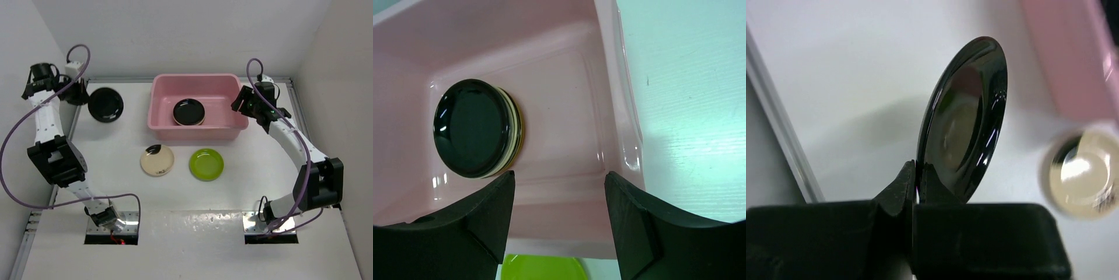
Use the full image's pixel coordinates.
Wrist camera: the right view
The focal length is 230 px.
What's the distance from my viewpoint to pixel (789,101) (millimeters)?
344 mm, roughly.
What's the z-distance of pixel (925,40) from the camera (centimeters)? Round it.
Depth: 36 cm.
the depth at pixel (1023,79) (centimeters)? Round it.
About 38 cm from the camera.
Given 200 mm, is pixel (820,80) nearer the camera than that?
nope
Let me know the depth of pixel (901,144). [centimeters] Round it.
It's 37 cm away.
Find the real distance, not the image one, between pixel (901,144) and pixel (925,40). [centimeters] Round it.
I'd say 17 cm.
